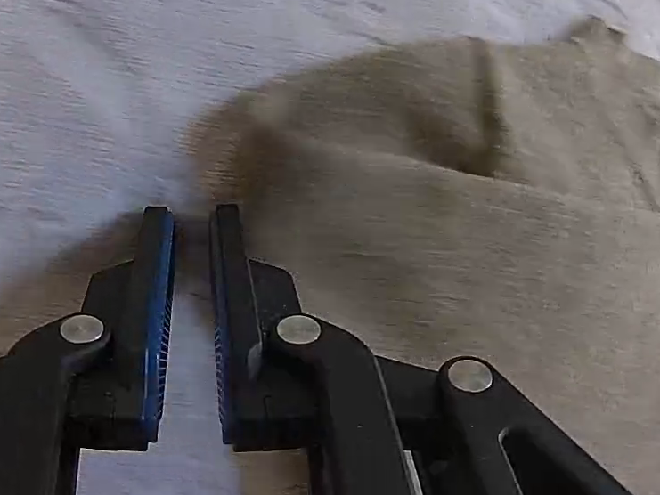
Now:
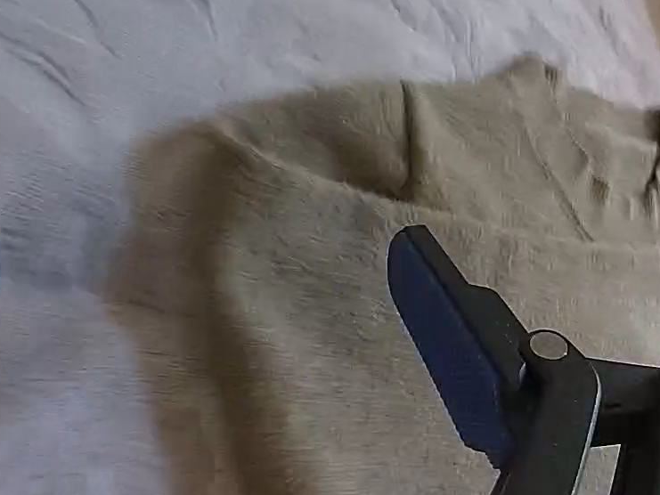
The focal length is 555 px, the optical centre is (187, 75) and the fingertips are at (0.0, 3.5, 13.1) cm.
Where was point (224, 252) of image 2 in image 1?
[287, 238]
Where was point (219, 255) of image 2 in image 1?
[282, 241]
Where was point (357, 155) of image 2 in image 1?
[430, 123]
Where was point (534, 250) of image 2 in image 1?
[609, 224]
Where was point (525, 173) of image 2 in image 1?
[599, 141]
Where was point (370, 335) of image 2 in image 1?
[443, 325]
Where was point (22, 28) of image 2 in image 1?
out of view
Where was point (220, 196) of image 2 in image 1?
[280, 176]
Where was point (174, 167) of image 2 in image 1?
[228, 142]
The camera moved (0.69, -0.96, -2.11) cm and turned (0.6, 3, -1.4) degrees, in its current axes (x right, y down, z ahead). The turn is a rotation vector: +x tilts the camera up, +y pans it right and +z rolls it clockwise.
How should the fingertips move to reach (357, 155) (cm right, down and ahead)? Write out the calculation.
In image 1: (430, 123)
Lens distortion: too large to triangulate
Depth by eye: about 16.2 cm
Right of the camera: about 5.2 cm
Down from the camera: about 2.4 cm
Offset = (right, down, depth) - fingertips = (5.2, 2.4, 16.2) - (0.0, 3.5, 13.1) = (5.2, -1.1, 3.1) cm
If I closed now, would that point be between the fingertips? no
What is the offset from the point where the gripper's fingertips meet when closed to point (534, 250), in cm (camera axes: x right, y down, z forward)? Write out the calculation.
In image 1: (609, 224)
Lens distortion: too large to triangulate
Depth by eye: about 17.7 cm
Right of the camera: about 13.5 cm
Down from the camera: about 6.8 cm
Offset = (right, down, depth) - fingertips = (13.5, 6.8, 17.7) - (0.0, 3.5, 13.1) = (13.5, 3.3, 4.6) cm
If I closed now, would that point be between the fingertips? no
